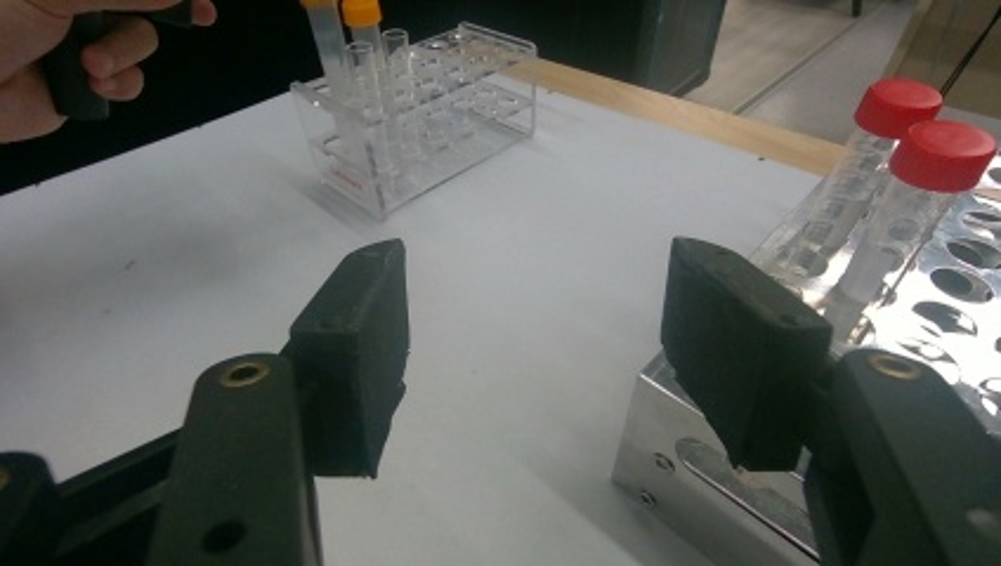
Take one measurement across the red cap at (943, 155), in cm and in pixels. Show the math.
Real span ≈ 2.0 cm
Edges: (926, 189), (959, 124)
Span in pixels = sqrt((959 - 926)^2 + (189 - 124)^2) = 73 px
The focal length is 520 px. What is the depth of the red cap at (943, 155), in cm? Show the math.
Distance = focal length * real span / span in pixels = 520 * 2.0 / 73 = 14.2 cm
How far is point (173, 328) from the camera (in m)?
0.28
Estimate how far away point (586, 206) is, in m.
0.35
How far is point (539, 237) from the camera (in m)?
0.33
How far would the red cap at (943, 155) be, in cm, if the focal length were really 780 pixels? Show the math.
Distance = focal length * real span / span in pixels = 780 * 2.0 / 73 = 21.4 cm
